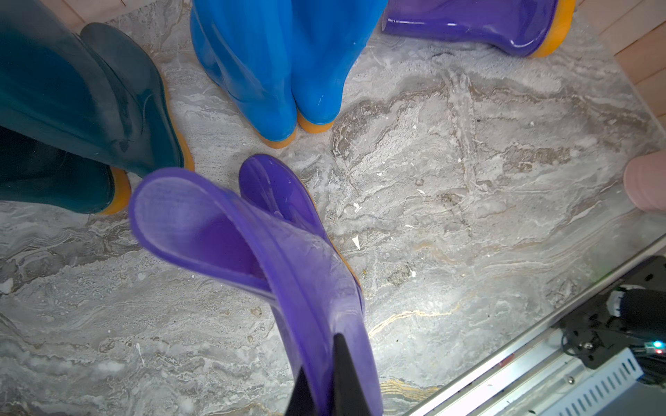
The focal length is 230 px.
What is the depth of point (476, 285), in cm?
34.4
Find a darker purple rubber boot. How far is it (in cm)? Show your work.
Position in the image: (526, 26)
Opposite edges: (382, 28), (569, 28)
Size in pixels = 569 - 382 = 187 px
Physical size: about 27.7 cm
Distance = focal length * physical size / size in pixels = 230 * 27.7 / 187 = 34.1 cm
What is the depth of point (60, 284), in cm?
31.1
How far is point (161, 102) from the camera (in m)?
0.322
